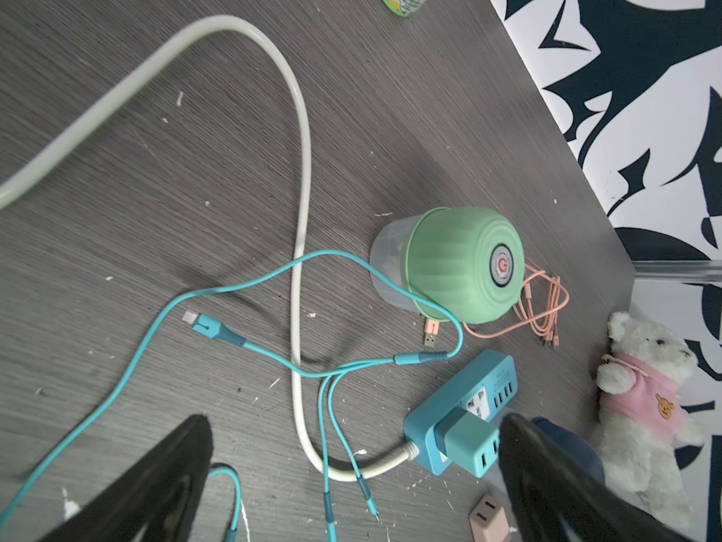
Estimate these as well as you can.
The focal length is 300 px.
Camera-to-spot at column 217, row 217 range? Close to 209mm.
What's the camera's distance to the spot at column 68, row 417? 168mm, roughly.
Straight-line distance, the spot at column 68, row 417 to the spot at column 249, row 142? ~194mm
Distance of the spot at column 243, row 100 from the lens? The camera is 217mm from the spot at column 243, row 100.
